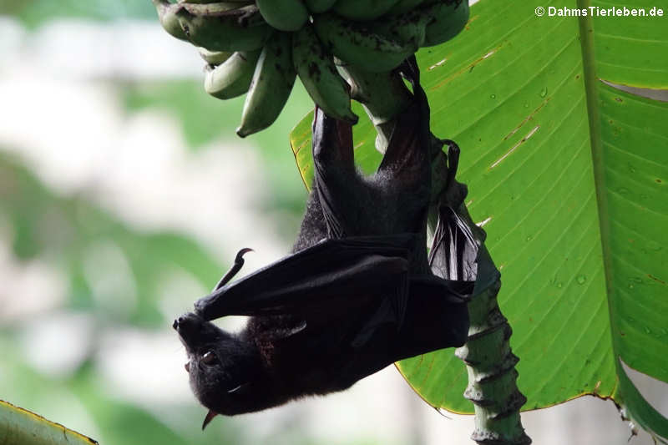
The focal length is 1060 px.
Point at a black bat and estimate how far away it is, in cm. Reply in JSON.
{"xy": [336, 283], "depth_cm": 77.0}
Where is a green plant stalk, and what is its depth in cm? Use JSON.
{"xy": [484, 304], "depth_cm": 74.6}
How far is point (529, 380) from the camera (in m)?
0.97
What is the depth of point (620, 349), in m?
0.98
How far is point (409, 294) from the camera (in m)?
0.79
